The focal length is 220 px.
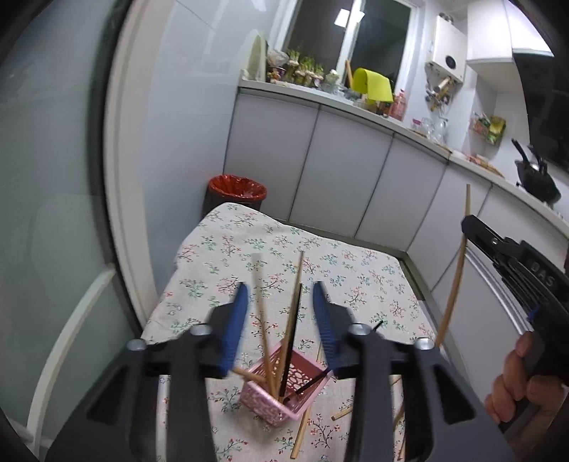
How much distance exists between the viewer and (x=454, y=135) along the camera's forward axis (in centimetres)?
111.2

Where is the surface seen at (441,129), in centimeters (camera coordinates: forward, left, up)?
(116.2, -119.5, 78.7)

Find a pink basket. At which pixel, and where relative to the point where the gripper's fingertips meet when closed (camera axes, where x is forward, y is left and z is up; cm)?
(281, 395), offset (8.9, -0.1, -16.4)

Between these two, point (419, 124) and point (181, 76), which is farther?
point (419, 124)

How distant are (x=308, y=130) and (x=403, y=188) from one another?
0.604m

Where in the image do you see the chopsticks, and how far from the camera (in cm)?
(295, 306), 24.1 cm

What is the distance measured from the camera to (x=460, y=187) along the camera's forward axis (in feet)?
2.715

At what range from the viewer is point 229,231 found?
53.6cm

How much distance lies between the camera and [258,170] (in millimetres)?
1066

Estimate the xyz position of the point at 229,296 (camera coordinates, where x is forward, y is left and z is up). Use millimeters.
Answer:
(396, 96, -117)

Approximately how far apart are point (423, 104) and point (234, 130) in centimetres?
144.3

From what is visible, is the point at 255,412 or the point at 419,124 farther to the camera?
the point at 419,124

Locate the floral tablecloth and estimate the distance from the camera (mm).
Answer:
(341, 270), 548 mm

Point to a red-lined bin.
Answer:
[237,188]

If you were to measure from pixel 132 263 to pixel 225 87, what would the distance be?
781 millimetres

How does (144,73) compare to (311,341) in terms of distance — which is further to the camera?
(311,341)

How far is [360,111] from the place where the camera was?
2.841 feet

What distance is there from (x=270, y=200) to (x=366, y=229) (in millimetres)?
575

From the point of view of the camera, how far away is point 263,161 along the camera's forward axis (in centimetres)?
104.2

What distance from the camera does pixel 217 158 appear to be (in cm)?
92.5

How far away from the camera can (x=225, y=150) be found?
1019 mm
